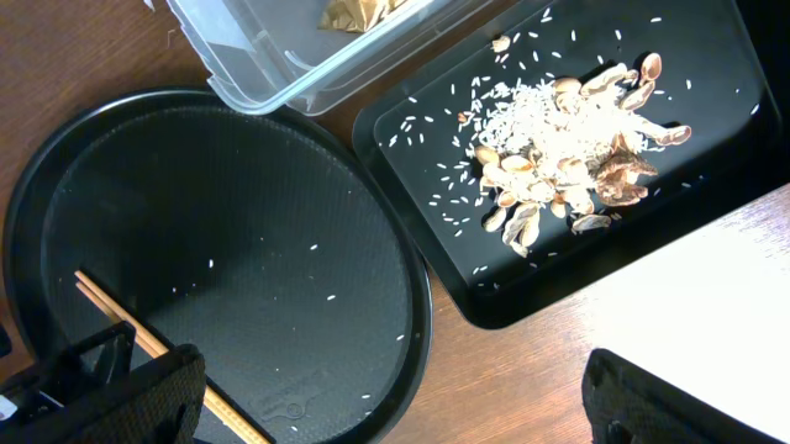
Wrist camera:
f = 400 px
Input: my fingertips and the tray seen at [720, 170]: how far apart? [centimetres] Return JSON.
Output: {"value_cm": 31.6}
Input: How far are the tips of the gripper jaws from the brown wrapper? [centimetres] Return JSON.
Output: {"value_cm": 23.4}
